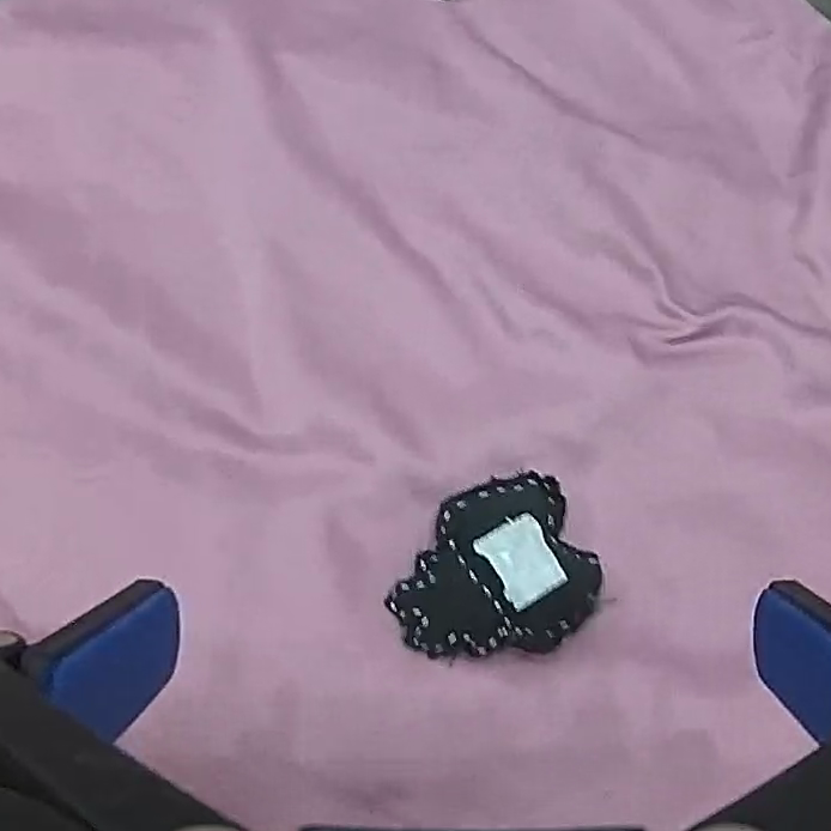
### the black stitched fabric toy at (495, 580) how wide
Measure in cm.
Just about 5.7 cm.

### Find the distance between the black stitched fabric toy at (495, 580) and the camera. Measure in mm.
267 mm from the camera.

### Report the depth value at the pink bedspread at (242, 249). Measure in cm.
Around 32.4 cm.

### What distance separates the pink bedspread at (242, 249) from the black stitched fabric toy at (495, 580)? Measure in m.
They're about 0.154 m apart.

